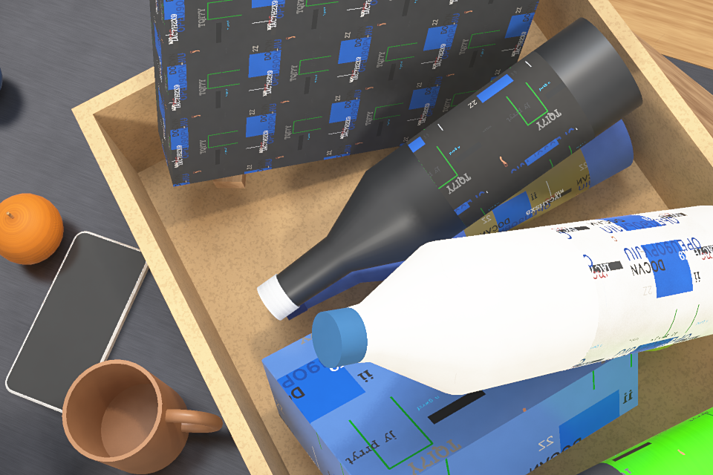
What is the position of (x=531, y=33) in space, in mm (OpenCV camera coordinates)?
(156, -182, 902)

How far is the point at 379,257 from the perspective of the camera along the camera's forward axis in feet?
2.36

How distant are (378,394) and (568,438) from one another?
0.13 m

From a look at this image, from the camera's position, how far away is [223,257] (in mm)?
859

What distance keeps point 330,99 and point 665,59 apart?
0.32 metres

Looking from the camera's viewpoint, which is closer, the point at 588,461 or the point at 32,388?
the point at 588,461

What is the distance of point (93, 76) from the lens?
93.5 cm

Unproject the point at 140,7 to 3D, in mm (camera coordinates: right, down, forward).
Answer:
(-204, -217, 955)

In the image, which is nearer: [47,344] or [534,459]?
[534,459]

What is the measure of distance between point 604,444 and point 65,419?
40.7 centimetres

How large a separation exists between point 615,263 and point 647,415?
23.6cm

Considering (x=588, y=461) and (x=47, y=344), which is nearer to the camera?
(x=588, y=461)

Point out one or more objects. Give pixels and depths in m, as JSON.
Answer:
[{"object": "phone", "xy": [77, 318], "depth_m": 0.848}, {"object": "mug", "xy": [127, 417], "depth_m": 0.821}]

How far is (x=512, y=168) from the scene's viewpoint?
69.6cm

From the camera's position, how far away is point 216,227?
868mm

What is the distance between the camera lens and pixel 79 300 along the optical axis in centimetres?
85.4

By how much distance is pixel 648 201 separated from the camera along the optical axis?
840mm

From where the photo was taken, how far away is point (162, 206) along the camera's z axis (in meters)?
0.88
